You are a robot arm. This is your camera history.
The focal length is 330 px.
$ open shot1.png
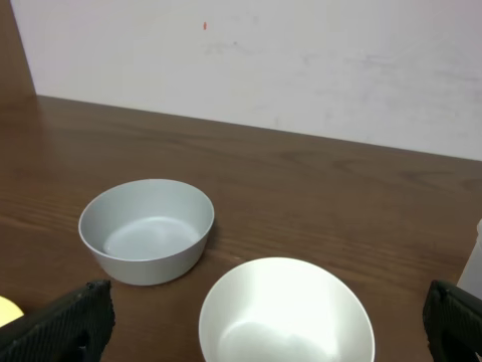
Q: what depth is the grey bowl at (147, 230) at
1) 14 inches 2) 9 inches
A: 1
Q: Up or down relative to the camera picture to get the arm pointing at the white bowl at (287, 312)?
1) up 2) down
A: 2
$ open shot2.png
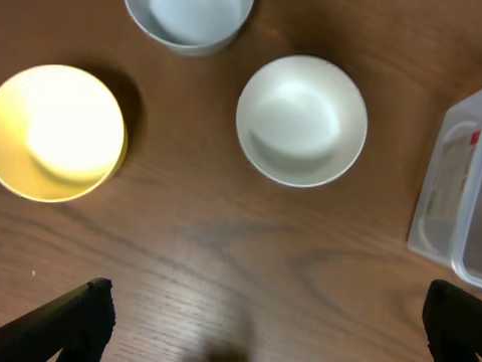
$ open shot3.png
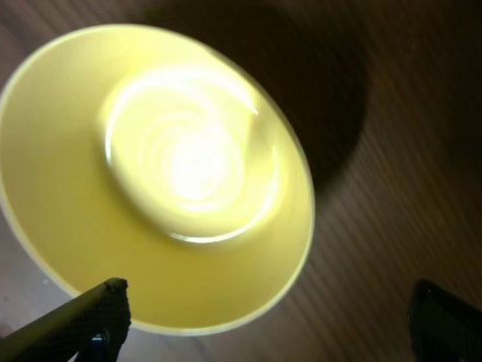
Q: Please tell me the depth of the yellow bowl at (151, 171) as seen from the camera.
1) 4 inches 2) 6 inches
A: 2
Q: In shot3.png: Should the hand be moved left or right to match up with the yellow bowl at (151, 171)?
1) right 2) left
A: 2
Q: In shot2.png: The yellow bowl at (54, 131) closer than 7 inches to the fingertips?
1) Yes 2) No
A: 2
